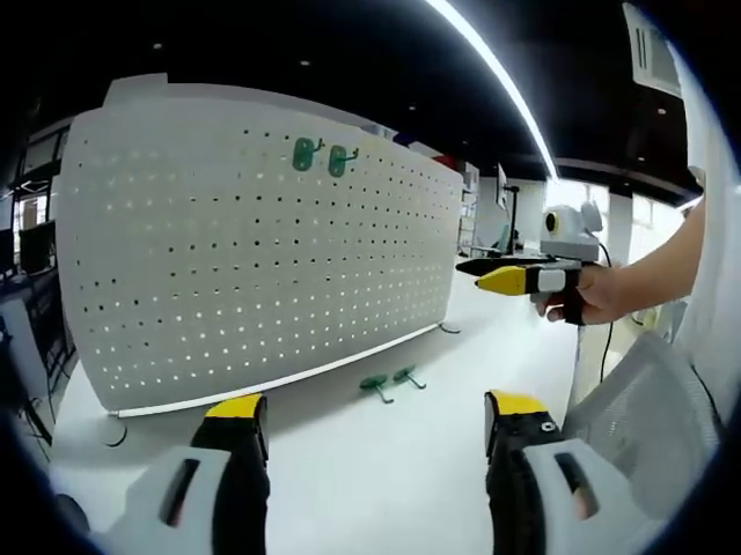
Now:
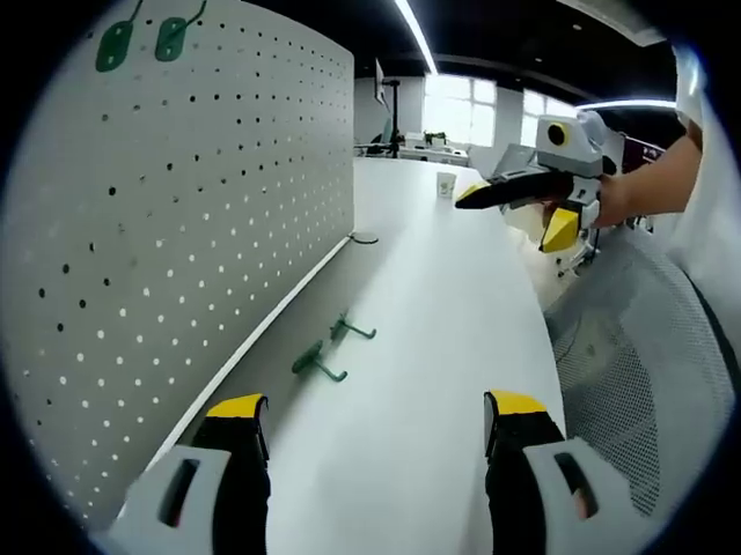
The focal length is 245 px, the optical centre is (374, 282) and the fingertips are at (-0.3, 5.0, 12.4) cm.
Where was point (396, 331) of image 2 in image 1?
[441, 390]
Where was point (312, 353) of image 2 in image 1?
[377, 381]
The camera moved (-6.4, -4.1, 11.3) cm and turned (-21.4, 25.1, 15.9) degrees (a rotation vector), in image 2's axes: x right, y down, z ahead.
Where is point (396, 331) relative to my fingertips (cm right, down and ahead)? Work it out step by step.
Match in image 1: (441, 390)
Lens distortion: too large to triangulate
Estimated depth ≈ 28.0 cm
Right of the camera = (x - centre x) * depth / focal length = (396 - 374) * 28.0 / 245 = 2.5 cm
Down from the camera = (y - centre y) * depth / focal length = (331 - 282) * 28.0 / 245 = 5.6 cm
Offset = (right, down, depth) - fingertips = (2.5, 5.6, 28.0) - (-0.3, 5.0, 12.4) = (2.8, 0.6, 15.6) cm
Between the fingers? no
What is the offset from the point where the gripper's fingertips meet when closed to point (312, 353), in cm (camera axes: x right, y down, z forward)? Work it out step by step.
Match in image 1: (377, 381)
Lens distortion: too large to triangulate
Estimated depth ≈ 23.6 cm
Right of the camera ≈ -6.3 cm
Down from the camera ≈ 7.2 cm
Offset = (right, down, depth) - fingertips = (-6.3, 7.2, 23.6) - (-0.3, 5.0, 12.4) = (-6.0, 2.2, 11.2) cm
Between the fingers? no
